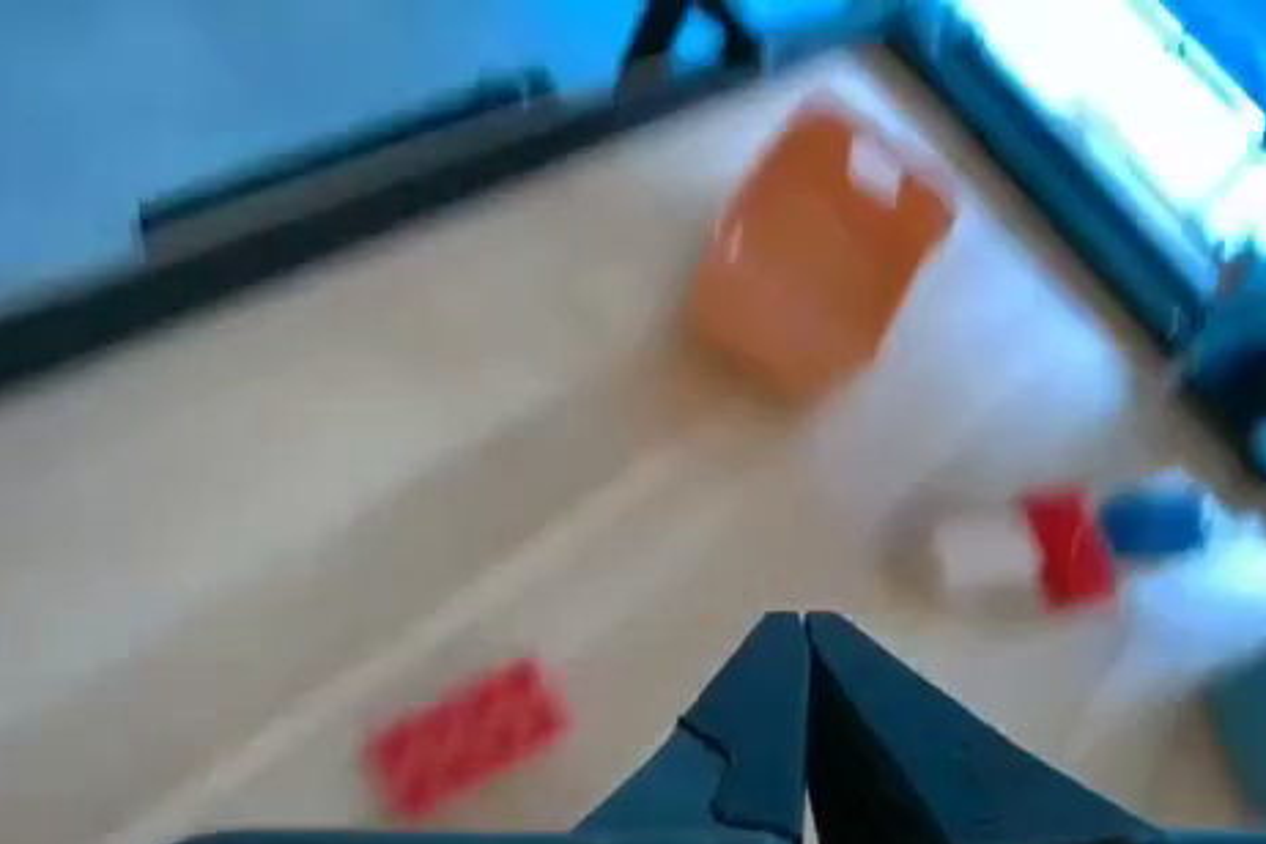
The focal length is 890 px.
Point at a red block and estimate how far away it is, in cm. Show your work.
Location: (453, 743)
Edges: (378, 783), (554, 692)
Size in the image = √((554 − 378)² + (783 − 692)²) = 198 px
Actual size ≈ 6.5 cm
Depth = focal length × actual size ÷ size in the image = 890 × 6.5 ÷ 198 = 29.2 cm
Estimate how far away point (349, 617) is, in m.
0.320
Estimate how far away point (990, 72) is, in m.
0.645
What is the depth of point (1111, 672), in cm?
47.9
